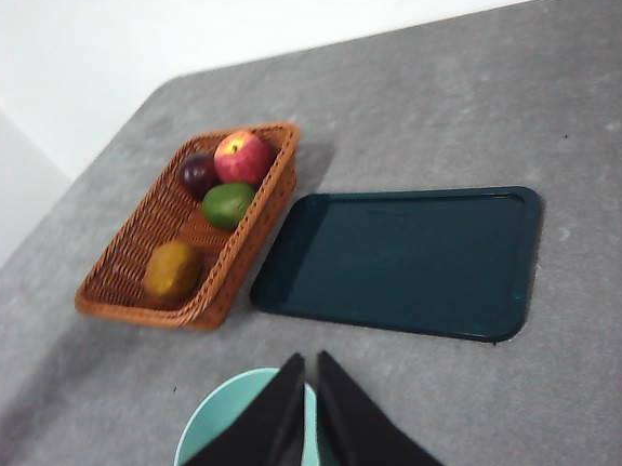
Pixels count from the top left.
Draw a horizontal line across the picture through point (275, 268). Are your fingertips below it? yes
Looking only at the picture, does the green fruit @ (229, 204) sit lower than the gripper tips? no
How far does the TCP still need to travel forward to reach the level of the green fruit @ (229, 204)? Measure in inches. 16.8 inches
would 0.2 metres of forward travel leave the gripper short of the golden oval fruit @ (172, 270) yes
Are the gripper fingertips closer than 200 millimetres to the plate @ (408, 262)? no
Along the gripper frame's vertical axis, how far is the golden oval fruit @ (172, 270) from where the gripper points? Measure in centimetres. down 13.8 centimetres
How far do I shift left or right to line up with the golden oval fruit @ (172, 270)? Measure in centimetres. left 14.7 centimetres
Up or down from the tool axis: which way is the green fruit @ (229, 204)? down
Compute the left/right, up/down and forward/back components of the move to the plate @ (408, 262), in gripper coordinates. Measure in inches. right 3.7 inches; down 4.0 inches; forward 12.5 inches
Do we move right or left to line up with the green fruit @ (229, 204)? left
